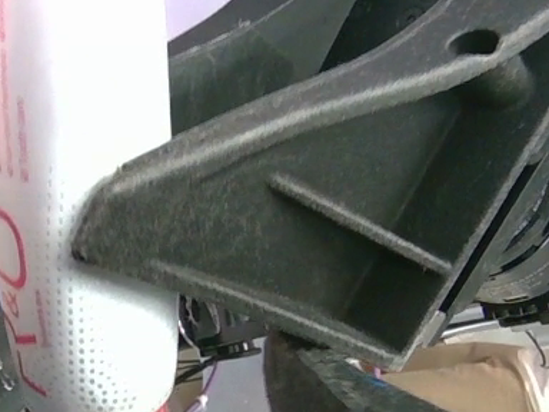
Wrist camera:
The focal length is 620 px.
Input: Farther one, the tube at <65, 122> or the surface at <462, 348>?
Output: the surface at <462, 348>
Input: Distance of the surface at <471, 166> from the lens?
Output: 5.5 inches
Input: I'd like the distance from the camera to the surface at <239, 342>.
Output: 20.2 inches
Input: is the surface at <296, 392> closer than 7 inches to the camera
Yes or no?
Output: yes
